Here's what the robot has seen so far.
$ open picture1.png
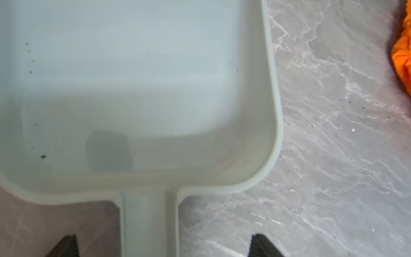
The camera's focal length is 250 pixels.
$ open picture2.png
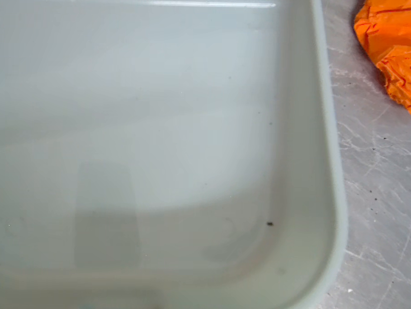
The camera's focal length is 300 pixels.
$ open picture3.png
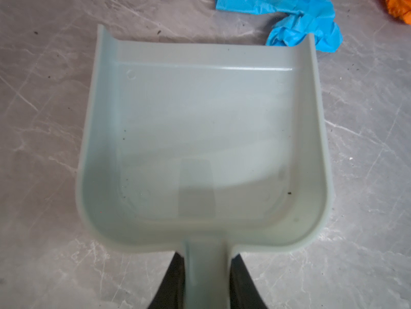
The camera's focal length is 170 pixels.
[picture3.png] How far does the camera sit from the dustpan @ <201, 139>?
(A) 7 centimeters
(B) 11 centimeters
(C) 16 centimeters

B

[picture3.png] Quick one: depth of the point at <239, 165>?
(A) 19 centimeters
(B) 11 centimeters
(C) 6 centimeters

B

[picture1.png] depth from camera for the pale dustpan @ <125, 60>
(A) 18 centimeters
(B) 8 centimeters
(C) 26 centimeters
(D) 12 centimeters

D

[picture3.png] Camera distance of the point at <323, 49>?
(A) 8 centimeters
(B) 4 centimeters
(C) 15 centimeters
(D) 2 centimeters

C

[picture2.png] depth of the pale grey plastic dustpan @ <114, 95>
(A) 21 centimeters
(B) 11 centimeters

B

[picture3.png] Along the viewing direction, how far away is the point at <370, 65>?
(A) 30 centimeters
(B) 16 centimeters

B

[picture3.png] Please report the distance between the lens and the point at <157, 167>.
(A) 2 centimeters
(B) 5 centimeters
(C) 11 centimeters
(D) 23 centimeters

C

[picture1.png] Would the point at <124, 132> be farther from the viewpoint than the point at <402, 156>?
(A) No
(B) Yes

A

